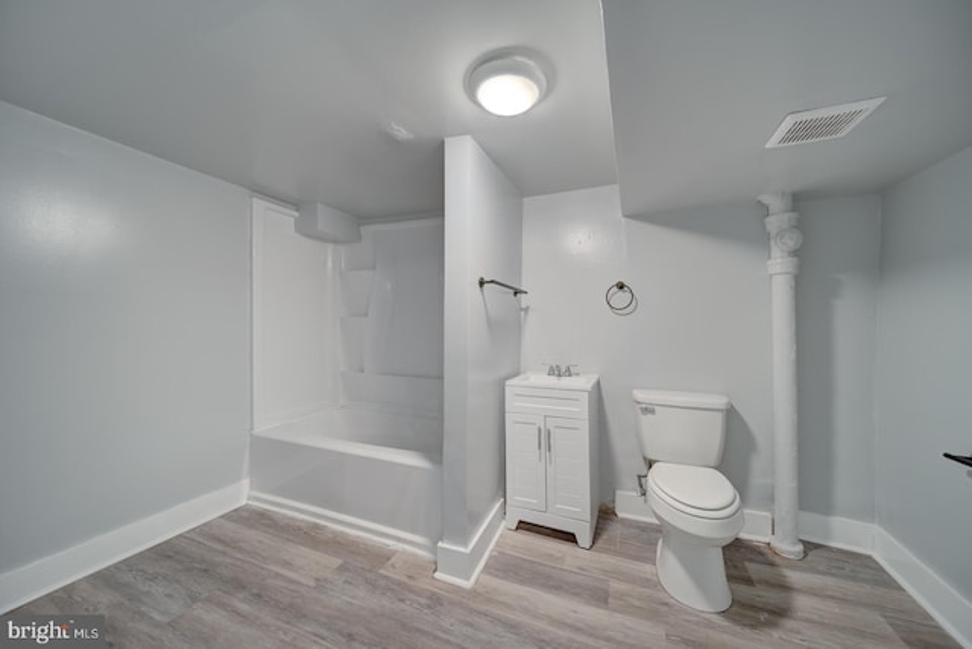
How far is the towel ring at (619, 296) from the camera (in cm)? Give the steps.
Edges: (620, 280), (620, 316)
True size ≈ 23.6 cm
Size in the image = 316 − 280 = 36 px
Focal length ≈ 340 px
Distance = focal length × true size / size in the image = 340 × 23.6 / 36 = 222.9 cm
